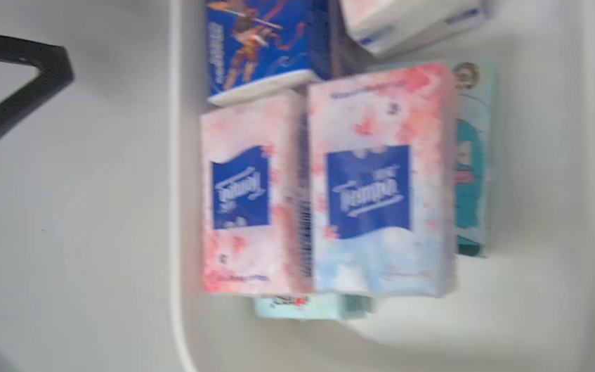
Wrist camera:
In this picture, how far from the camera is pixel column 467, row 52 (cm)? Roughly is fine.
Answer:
21 cm.
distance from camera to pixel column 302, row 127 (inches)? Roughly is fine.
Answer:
7 in.
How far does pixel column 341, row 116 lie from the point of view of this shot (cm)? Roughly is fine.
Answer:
17 cm.
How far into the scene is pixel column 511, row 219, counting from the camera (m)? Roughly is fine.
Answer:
0.19 m.
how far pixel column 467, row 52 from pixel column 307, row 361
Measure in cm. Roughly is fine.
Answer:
15 cm.
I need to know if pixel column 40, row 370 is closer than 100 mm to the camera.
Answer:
No.
